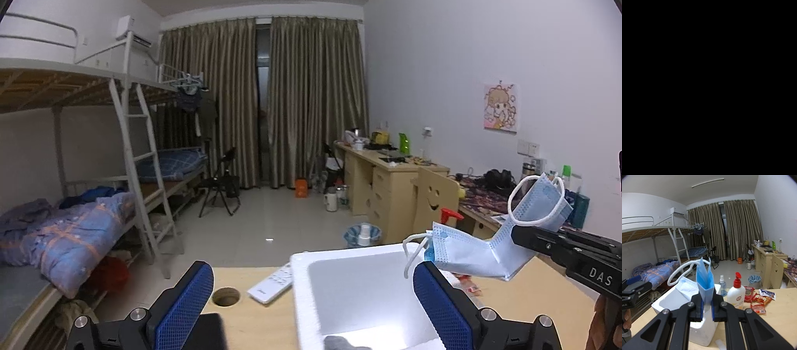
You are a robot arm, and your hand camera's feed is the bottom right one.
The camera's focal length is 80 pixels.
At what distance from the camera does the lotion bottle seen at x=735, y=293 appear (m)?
0.26 m.
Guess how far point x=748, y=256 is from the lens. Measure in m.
2.86 m.
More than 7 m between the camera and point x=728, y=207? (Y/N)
N.
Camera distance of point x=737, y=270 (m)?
2.56 m.
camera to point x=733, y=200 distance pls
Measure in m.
2.77 m.
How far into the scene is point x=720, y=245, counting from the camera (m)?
3.60 m.
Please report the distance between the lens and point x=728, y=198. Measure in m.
2.84 m.
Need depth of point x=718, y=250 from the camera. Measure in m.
3.69 m.
